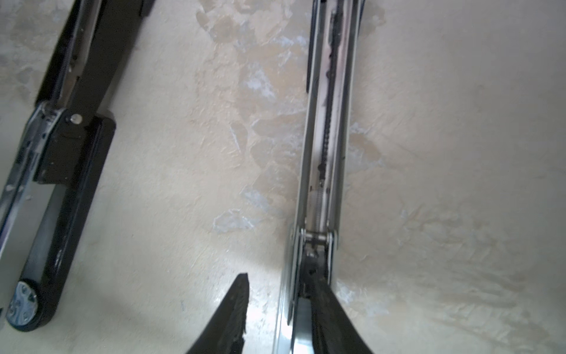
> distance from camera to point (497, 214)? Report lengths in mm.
roughly 115 millimetres
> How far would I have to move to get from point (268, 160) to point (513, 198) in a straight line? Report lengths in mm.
roughly 144 millimetres
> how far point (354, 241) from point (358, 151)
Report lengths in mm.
roughly 52 millimetres
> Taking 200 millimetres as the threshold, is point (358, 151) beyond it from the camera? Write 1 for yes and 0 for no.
0
